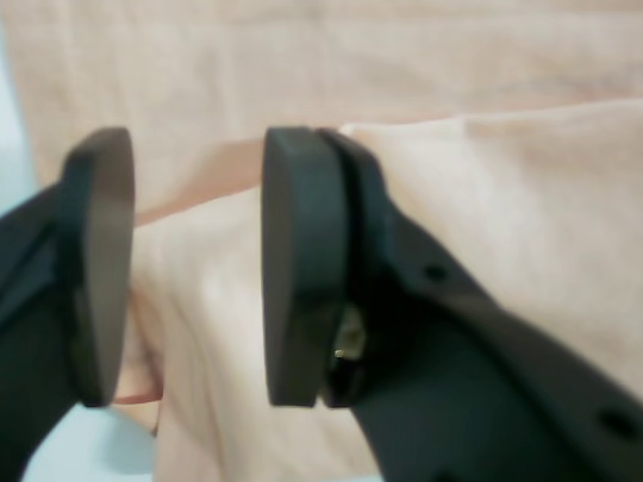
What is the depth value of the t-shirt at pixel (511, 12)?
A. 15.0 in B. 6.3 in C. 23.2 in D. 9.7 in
B. 6.3 in
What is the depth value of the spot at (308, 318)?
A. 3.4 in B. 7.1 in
A. 3.4 in
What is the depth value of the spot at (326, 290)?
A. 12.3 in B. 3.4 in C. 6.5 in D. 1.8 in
B. 3.4 in
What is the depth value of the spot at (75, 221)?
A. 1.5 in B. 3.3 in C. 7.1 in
B. 3.3 in
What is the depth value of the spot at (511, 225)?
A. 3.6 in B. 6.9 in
B. 6.9 in
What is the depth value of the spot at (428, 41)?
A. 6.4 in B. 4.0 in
A. 6.4 in
